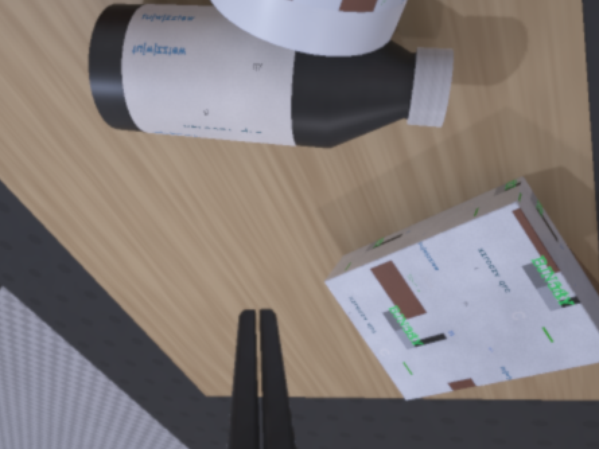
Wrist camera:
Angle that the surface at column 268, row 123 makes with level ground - 9 deg
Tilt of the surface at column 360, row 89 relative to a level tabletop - 37 deg
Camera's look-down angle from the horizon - 43 deg
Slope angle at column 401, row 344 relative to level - 22 deg
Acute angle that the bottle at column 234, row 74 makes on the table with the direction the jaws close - 3 deg
